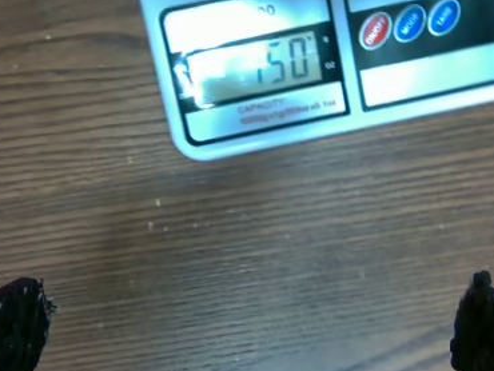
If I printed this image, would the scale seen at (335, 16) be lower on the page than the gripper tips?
no

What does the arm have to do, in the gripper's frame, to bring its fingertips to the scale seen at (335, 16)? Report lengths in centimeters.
right by 3.1 centimeters; up by 4.4 centimeters; forward by 10.9 centimeters

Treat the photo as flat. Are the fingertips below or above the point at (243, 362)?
above

